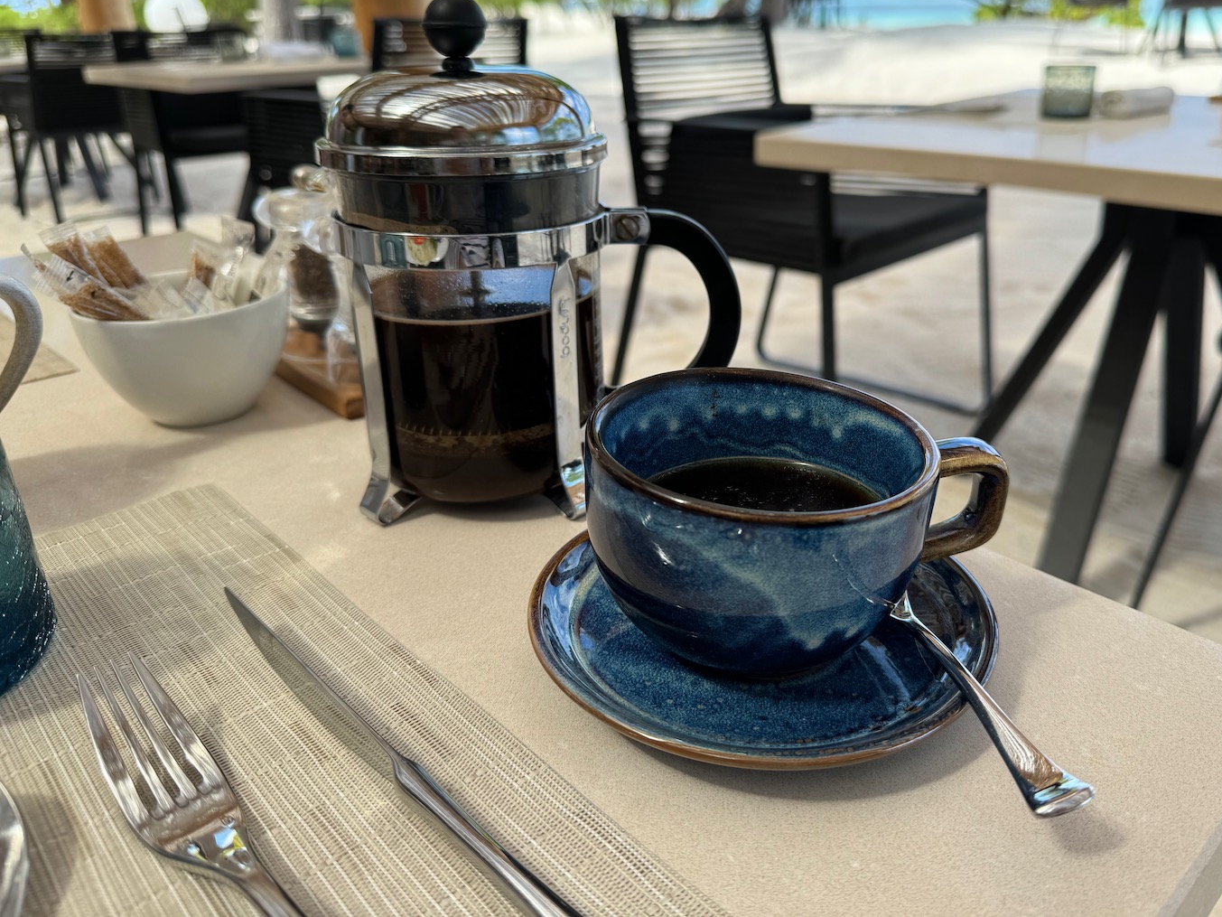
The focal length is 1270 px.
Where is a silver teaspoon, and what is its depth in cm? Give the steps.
Pixel: (1004, 733)
Opposite edges: (899, 603), (1069, 809)
Size in the image = √((1069 - 899)² + (809 - 603)²) = 267 px
Physical size ≈ 8.0 cm
Distance = focal length · physical size / size in the image = 1270 · 8.0 / 267 = 38.1 cm
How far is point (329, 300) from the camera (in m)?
0.80
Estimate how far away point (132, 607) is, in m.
0.50
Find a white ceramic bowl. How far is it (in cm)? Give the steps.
Pixel: (190, 359)
Opposite edges: (95, 367), (279, 353)
Size in the image = √((279 - 95)² + (367 - 353)²) = 185 px
Physical size ≈ 9.2 cm
Distance = focal length · physical size / size in the image = 1270 · 9.2 / 185 = 63.2 cm
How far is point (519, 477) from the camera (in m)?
0.56
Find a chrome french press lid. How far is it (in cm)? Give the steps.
Pixel: (460, 112)
Opposite edges: (330, 112), (590, 115)
Size in the image = √((590 - 330)² + (115 - 112)²) = 260 px
Physical size ≈ 9.9 cm
Distance = focal length · physical size / size in the image = 1270 · 9.9 / 260 = 48.4 cm
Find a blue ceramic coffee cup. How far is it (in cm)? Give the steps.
Pixel: (763, 551)
Opposite edges: (588, 515), (999, 515)
Size in the image = 999 - 588 = 411 px
Physical size ≈ 13.1 cm
Distance = focal length · physical size / size in the image = 1270 · 13.1 / 411 = 40.5 cm
